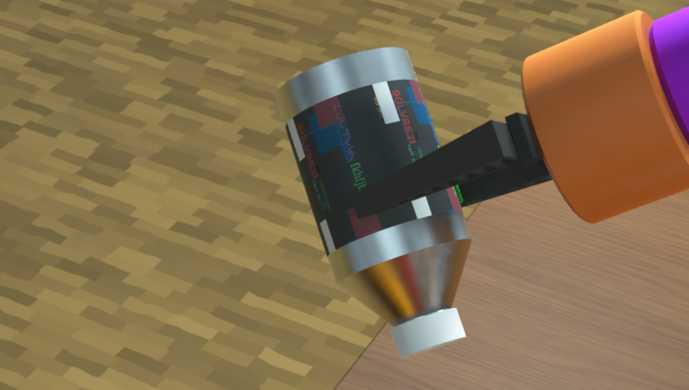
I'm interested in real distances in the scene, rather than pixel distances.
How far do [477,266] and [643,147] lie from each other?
26.4cm

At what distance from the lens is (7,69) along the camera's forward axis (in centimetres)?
218.2

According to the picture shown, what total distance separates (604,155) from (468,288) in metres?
0.246

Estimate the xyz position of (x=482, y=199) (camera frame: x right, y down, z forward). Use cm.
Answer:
(6.3, 0.2, 64.2)

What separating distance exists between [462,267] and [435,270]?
0.067 ft

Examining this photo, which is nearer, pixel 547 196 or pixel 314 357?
pixel 547 196

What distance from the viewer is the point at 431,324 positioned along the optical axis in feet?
1.938

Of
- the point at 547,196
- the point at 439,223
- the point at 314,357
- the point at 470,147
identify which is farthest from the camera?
the point at 314,357

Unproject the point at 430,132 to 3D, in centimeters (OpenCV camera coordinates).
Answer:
(3.7, -2.7, 60.5)

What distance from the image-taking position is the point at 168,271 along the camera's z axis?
5.874 feet

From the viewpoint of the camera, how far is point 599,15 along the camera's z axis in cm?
233.0

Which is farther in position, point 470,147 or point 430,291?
point 430,291

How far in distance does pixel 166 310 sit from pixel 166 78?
0.543 metres

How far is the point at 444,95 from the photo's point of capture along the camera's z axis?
2.130 metres

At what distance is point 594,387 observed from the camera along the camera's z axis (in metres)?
0.714

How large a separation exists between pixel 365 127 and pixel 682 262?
0.284 m

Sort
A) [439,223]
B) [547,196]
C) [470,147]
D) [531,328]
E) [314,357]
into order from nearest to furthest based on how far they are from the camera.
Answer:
1. [470,147]
2. [439,223]
3. [531,328]
4. [547,196]
5. [314,357]

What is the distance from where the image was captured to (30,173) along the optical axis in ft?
6.432

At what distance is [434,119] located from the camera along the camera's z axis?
2078 mm

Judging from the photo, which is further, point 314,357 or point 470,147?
point 314,357

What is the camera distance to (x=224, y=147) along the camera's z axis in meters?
2.015

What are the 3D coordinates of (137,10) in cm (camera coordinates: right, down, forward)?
(-34.3, -30.7, 233.6)

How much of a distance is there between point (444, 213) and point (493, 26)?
1.744m
